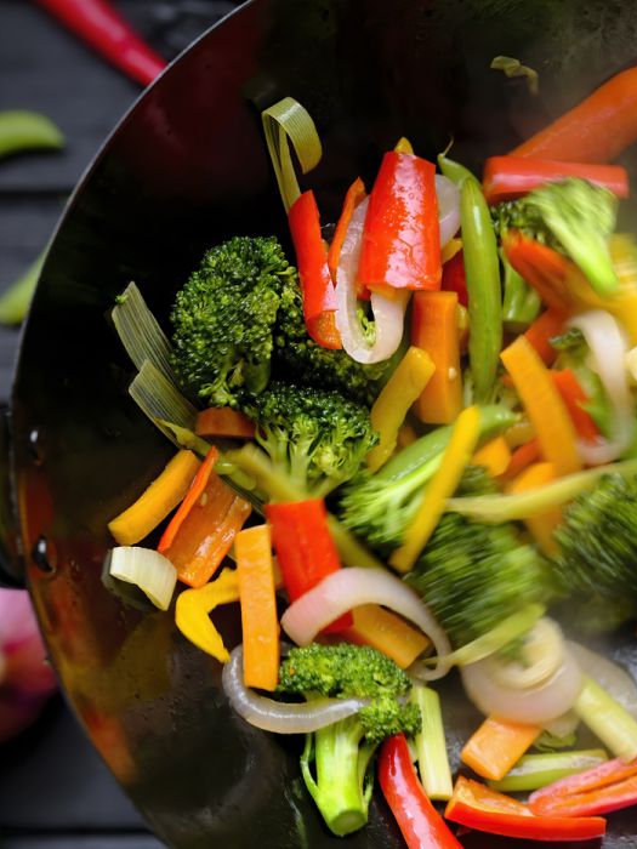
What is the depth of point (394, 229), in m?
0.961
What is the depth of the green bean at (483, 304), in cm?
97.1
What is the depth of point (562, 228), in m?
0.964
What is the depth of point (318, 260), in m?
0.957
